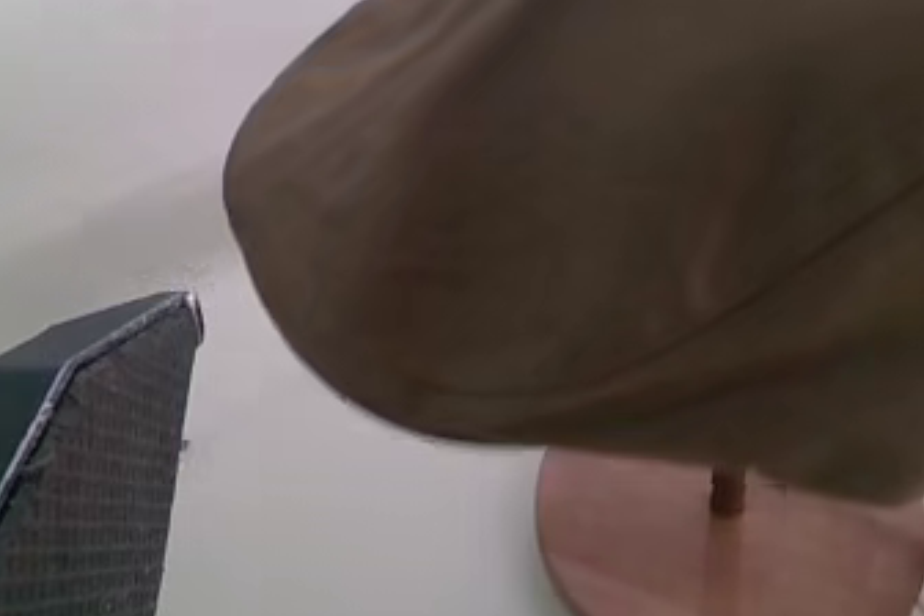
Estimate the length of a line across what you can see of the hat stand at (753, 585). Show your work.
Actual size ≈ 12.1 cm
Endpoints: (542, 555), (912, 608)
Apparent size = √((912 − 542)² + (608 − 555)²) = 374 px
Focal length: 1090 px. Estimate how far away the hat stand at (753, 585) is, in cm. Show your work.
Distance from the camera = focal length × actual size / apparent size = 1090 × 12.1 / 374 = 35.3 cm
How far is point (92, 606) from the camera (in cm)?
7.6
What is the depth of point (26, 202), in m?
0.579
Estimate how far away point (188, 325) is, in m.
0.101
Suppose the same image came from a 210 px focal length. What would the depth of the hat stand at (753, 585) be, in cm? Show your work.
Distance from the camera = focal length × actual size / apparent size = 210 × 12.1 / 374 = 6.8 cm
